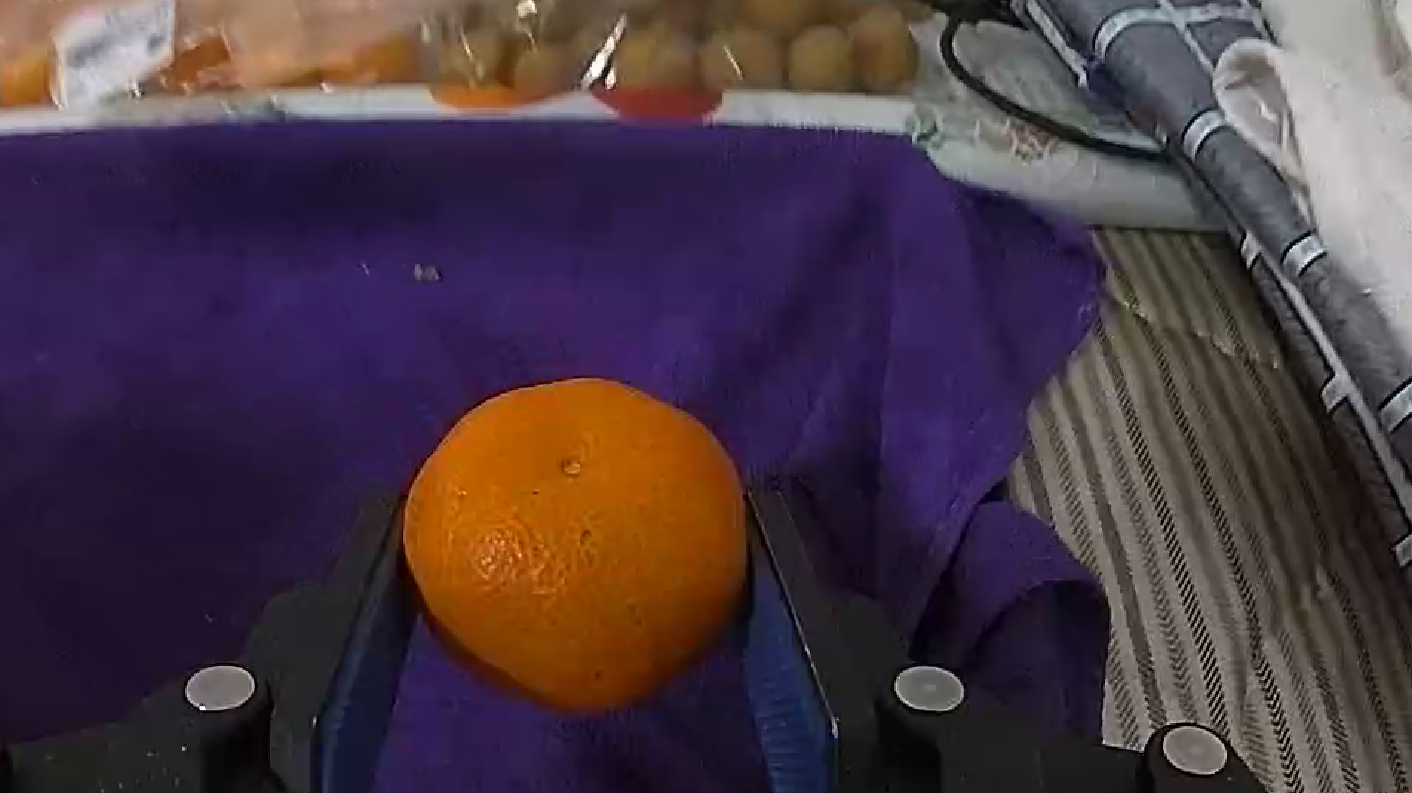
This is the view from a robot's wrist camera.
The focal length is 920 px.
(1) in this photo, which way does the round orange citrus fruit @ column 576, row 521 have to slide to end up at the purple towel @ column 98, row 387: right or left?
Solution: Left
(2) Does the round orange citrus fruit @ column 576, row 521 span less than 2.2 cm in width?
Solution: No
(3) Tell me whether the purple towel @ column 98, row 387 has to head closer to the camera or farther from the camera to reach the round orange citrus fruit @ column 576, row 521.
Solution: Closer
